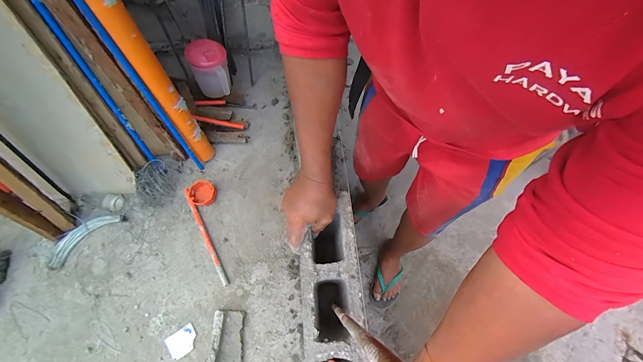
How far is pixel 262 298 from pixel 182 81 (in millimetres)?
1008

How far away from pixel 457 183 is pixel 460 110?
1.035ft

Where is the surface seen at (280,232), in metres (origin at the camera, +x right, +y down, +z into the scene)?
(-0.173, 0.220, 1.197)

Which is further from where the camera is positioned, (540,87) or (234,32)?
(234,32)

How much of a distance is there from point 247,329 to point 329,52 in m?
1.04

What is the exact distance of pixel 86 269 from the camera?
1.17 meters

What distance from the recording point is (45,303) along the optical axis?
1.11 m

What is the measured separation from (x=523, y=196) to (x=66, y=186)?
1584 millimetres

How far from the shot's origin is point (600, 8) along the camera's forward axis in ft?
0.43

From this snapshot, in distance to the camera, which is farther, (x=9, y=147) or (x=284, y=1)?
(x=9, y=147)

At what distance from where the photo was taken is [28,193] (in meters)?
1.02

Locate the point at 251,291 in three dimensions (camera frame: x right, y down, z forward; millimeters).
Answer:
(-278, 439, 1117)

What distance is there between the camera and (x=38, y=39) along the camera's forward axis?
0.77m

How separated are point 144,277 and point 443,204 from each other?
115.9 cm

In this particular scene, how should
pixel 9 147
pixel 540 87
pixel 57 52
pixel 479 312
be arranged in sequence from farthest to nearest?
pixel 9 147, pixel 57 52, pixel 479 312, pixel 540 87

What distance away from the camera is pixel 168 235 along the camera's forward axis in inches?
47.16

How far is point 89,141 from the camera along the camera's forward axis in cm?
109.6

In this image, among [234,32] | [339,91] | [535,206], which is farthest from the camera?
[234,32]

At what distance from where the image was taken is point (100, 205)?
4.175 ft

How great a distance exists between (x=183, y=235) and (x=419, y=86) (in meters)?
1.18

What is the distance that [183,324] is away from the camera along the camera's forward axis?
107.0 cm

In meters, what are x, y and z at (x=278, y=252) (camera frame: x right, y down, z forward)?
(-0.181, 0.296, 1.169)
